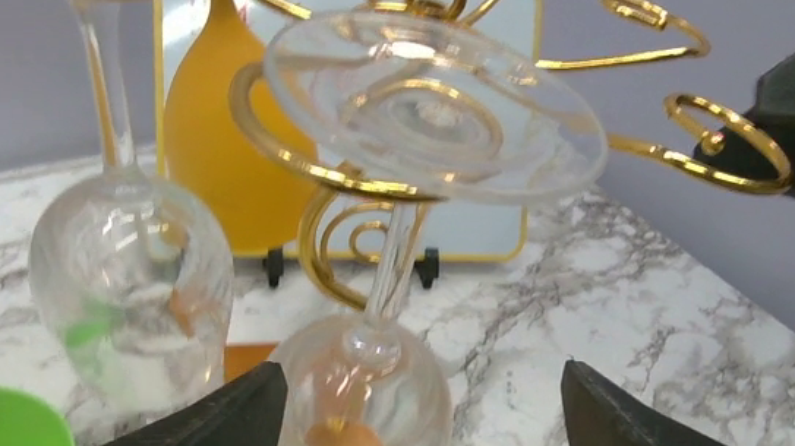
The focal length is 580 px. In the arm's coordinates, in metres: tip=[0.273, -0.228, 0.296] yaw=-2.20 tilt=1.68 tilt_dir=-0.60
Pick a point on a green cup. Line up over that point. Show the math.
Green cup: pixel (24, 435)
Where the gripper would land: below the image
Gap right in the image ~ -0.142 m
Gap up in the image ~ 0.041 m
Image right, in the arm's axes = (cos(yaw), sin(yaw)) = (cos(-2.20), sin(-2.20)) = (-0.589, -0.808)
Image up, in the arm's axes = (-sin(yaw), cos(yaw)) = (0.808, -0.589)
Move = gap right * image right + gap up * image up = -0.142 * (-0.589, -0.808) + 0.041 * (0.808, -0.589) = (0.117, 0.091) m
New position = tip + move = (0.273, -0.228) + (0.117, 0.091) = (0.390, -0.137) m
Length of the move = sqrt(0.117**2 + 0.091**2) = 0.148 m
Lined up before moving (within 0.02 m)? 0.148 >= 0.02, so no
